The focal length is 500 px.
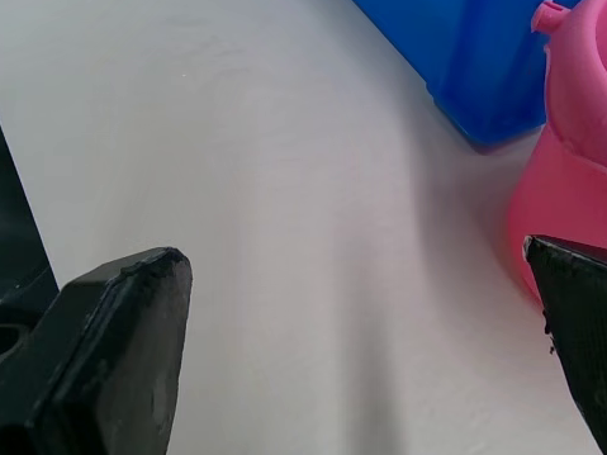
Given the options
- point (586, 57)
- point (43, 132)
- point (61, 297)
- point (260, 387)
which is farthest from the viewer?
point (43, 132)

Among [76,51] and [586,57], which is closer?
[586,57]

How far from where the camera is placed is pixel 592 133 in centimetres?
12.3

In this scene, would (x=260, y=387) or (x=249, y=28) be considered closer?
(x=260, y=387)

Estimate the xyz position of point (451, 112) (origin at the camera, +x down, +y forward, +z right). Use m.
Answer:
(-0.055, 0.232, 0.071)

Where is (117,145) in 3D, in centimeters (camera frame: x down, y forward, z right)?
(-3.9, 23.9, -8.9)

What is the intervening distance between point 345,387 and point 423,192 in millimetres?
94

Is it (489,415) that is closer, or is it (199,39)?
(489,415)

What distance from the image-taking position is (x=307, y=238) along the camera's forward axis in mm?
209

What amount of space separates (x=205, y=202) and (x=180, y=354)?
13.4 centimetres

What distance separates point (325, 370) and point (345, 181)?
3.39 inches

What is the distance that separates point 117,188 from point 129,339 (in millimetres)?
174

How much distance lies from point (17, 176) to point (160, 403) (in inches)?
8.00

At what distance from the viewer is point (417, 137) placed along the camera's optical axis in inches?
9.40

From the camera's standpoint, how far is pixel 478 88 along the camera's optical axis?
0.207 m

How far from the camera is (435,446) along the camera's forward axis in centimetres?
16.5

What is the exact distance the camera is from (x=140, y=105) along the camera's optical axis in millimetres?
253

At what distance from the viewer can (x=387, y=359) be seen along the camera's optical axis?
7.13 inches

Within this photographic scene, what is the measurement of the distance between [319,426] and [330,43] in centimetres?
20.3

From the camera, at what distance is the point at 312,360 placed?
0.182m

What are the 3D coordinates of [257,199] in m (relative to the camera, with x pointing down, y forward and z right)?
(-0.012, 0.221, -0.020)

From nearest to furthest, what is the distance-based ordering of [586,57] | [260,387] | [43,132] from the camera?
[586,57] → [260,387] → [43,132]

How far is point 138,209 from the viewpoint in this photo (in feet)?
0.719
